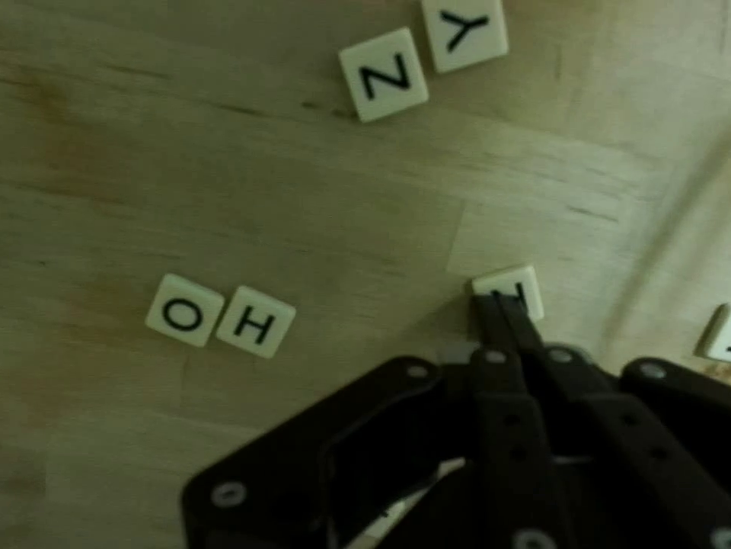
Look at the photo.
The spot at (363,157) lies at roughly 15.5 centimetres from the camera.
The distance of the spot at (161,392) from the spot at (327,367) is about 5.5 centimetres.
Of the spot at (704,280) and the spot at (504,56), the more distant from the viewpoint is the spot at (704,280).
